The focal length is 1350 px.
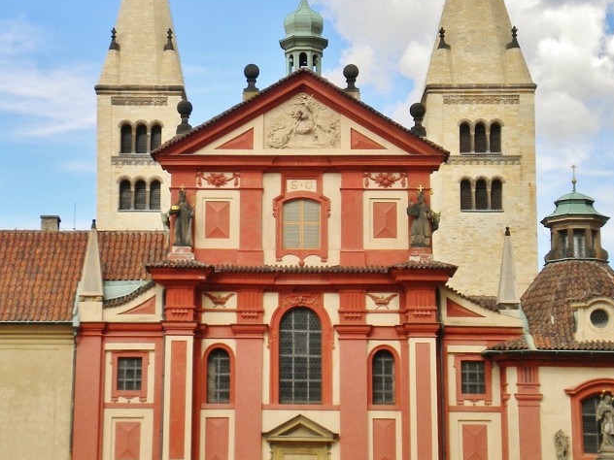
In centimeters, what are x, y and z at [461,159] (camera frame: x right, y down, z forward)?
(747, -340, 6539)

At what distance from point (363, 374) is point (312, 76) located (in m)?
8.77

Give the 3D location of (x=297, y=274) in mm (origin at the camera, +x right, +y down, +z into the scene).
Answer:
(-262, 1253, 38390)

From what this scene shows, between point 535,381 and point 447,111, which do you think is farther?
point 447,111

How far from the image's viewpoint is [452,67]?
219 ft

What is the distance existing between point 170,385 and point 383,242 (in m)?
7.35

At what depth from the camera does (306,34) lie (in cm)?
5900

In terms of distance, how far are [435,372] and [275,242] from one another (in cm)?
590

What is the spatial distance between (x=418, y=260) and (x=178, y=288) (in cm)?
684

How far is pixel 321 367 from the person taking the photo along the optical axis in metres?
38.3

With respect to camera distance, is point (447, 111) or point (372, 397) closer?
point (372, 397)

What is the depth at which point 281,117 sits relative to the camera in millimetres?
39685

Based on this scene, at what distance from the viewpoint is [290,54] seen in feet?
188

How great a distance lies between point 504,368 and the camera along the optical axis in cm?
3850

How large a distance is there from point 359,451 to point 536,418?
16.6ft

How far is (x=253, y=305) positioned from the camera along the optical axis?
38.5 m

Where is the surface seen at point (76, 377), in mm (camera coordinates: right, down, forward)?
(-6527, 4164, 38191)

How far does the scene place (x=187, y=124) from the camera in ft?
132

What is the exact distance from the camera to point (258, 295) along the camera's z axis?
38591 mm

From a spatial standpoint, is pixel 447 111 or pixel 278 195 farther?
pixel 447 111

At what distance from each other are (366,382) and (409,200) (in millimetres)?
5453
